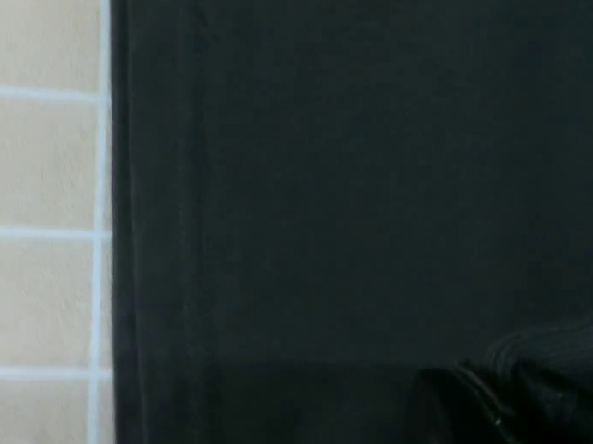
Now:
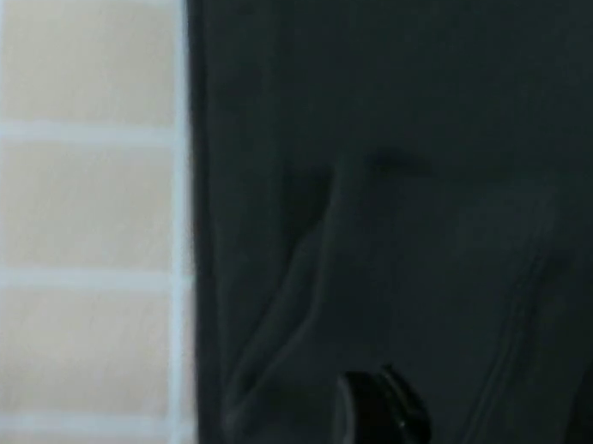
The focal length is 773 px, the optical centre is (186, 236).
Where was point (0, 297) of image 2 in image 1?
out of view
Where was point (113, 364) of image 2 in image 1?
[41, 309]
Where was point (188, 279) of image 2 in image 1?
[109, 232]
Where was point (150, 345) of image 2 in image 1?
[75, 292]
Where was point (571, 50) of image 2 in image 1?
[439, 37]
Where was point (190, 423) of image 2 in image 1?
[110, 360]
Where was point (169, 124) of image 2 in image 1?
[93, 93]
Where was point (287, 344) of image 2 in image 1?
[197, 289]
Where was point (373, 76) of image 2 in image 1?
[272, 55]
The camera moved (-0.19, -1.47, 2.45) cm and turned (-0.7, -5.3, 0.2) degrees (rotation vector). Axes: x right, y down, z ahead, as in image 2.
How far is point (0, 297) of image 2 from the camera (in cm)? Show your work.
In image 1: out of view, so can't triangulate
Depth by eye: about 19.9 cm
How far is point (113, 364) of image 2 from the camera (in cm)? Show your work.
In image 1: (41, 309)
Lens distortion: small
Without the rotation = (41, 309) rotated by (0.7, 5.3, -0.2) degrees = (114, 299)
Parallax in y = 299 - 364 = -65 px
Pixels from centre = 299 - 236 = 63 px
Depth = (focal length * move down - pixels from centre * move ahead) / parallax = (773 * (-1.47) - 63 * 2.45) / (-65) = (-1136.31 - 154.35) / (-65) = -1290.66 / (-65) = 19.9 cm
